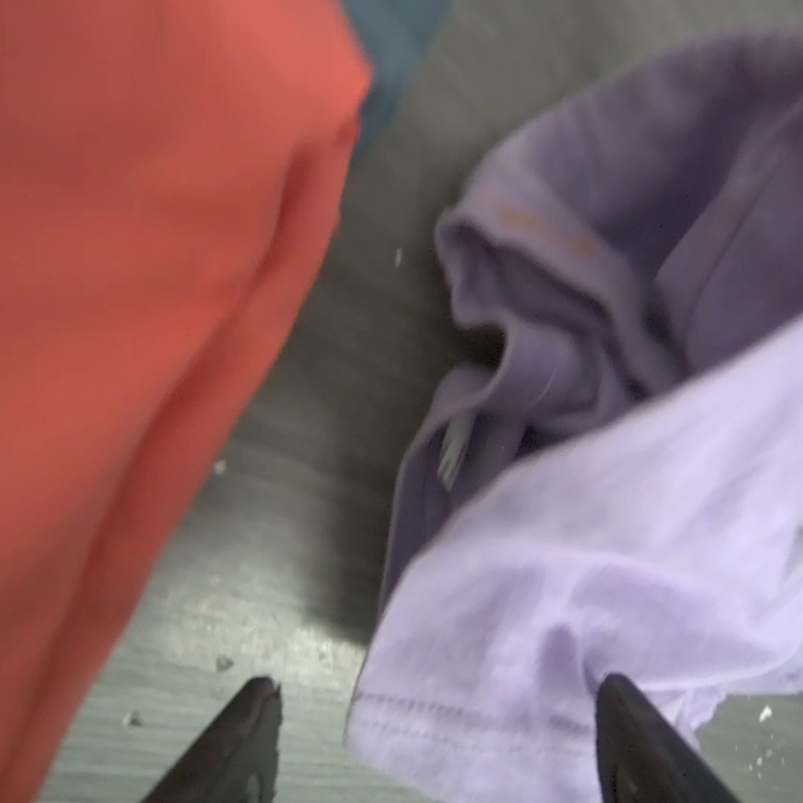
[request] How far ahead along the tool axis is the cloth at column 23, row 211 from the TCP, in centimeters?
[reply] 1 centimeter
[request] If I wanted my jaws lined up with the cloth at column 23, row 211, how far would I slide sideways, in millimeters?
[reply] Left by 54 millimeters
